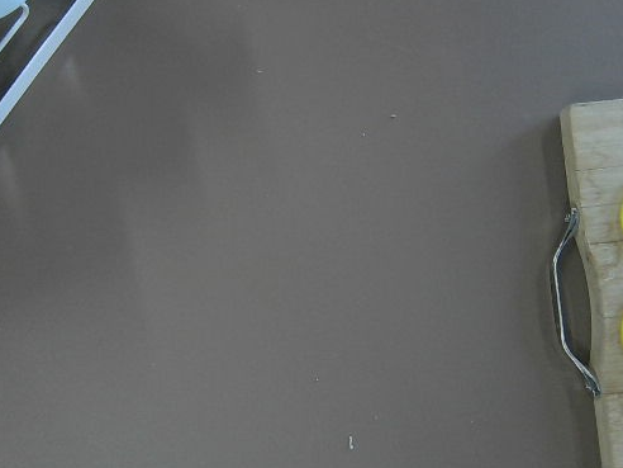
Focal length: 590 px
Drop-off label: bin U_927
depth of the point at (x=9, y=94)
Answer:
Approximately 382 millimetres
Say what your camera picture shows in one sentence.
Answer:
A mostly bare grey-brown surface with a few small crumbs, part of a wooden board with a metal handle at the right edge, and part of a pale, light-coloured object in the top left corner.
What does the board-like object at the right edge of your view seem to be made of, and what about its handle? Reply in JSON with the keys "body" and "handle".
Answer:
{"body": "wood", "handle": "metal"}
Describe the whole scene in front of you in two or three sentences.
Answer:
You are looking down at a plain grey-brown surface that is mostly empty apart from a few tiny light specks. On the right, a light wooden piece with a bent metal handle is partly in view, with bits of something yellow on it at the edge of the picture. In the top left corner, part of a pale object with a straight rim can be seen.
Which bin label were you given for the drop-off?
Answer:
The drop-off label is bin U_927.
